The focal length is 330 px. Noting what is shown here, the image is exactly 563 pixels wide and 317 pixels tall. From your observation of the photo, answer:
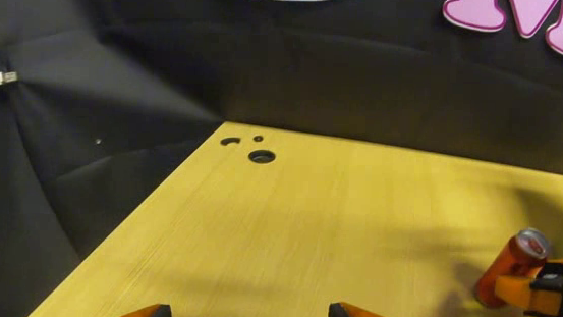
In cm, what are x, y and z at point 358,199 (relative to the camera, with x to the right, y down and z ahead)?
(13.3, 7.8, 54.2)

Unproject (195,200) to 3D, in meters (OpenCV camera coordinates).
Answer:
(-0.140, 0.078, 0.518)

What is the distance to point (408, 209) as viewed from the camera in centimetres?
51.9

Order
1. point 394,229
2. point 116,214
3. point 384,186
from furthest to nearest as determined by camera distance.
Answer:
point 116,214 → point 384,186 → point 394,229

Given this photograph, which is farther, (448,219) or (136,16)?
(136,16)

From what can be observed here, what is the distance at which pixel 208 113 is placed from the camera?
70.7 centimetres

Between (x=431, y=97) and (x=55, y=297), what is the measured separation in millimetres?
709

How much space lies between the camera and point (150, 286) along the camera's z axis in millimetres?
348

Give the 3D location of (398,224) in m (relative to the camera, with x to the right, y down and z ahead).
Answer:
(0.187, 0.117, 0.484)

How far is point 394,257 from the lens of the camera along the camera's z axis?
42.2cm

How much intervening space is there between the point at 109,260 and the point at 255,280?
200 millimetres

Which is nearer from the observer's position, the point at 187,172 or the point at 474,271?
the point at 474,271

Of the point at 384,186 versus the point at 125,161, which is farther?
the point at 125,161

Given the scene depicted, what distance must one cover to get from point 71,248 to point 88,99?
1.397ft

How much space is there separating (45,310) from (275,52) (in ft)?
1.966

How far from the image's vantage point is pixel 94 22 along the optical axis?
55.5cm

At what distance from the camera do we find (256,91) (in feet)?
2.142

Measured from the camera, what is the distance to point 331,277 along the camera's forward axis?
387mm

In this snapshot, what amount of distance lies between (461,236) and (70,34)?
2.788 feet

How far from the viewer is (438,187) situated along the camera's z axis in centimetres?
58.2

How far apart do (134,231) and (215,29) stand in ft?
1.429

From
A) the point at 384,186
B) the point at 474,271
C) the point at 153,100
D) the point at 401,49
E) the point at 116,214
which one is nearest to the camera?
the point at 474,271

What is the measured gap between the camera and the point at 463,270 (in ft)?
1.286
